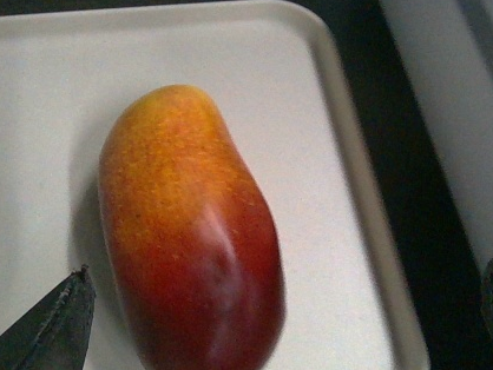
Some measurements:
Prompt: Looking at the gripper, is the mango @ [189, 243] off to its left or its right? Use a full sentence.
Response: With respect to the fingers, the mango @ [189, 243] is located on the left.

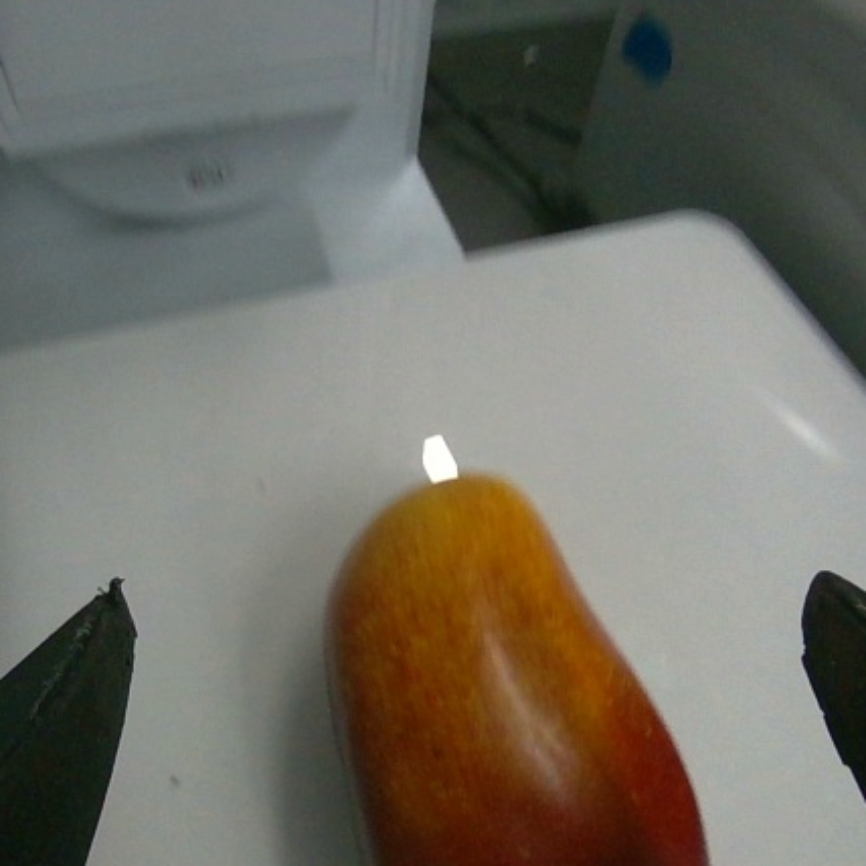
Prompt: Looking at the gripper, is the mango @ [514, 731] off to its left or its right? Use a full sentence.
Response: With respect to the fingers, the mango @ [514, 731] is located on the right.

